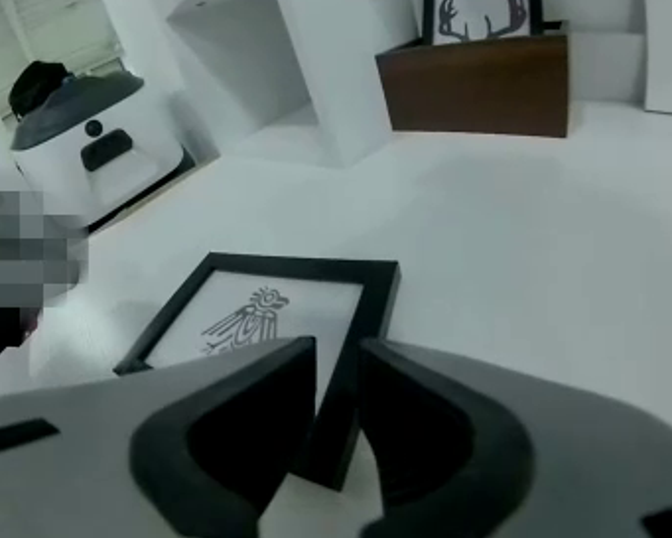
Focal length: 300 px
distance camera the surface at 259,10

388 mm

Is it the surface at 83,89 or the surface at 464,330 that's farther from the camera?

the surface at 83,89

what is distance between the surface at 426,95 and the surface at 529,103

108 mm

how far away is the surface at 292,62 from the camera in this shot

477 mm

which is deeper the surface at 426,95 or the surface at 529,103

the surface at 426,95

